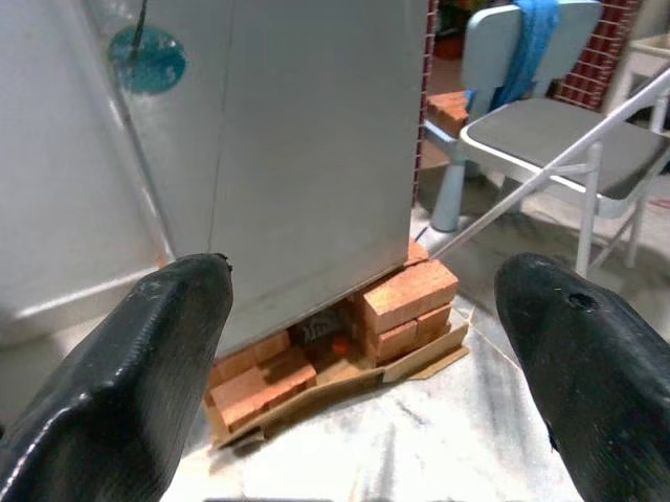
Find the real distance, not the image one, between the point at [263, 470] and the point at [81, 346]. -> Roughly 85.1 cm in a straight line.
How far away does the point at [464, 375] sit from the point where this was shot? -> That's 93.7 cm.
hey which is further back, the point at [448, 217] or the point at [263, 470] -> My answer is the point at [448, 217].
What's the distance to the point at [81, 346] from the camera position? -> I'd say 6.3 cm.
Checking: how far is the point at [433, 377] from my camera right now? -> Its depth is about 93.7 cm.
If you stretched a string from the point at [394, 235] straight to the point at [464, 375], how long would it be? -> 36.3 cm or so.
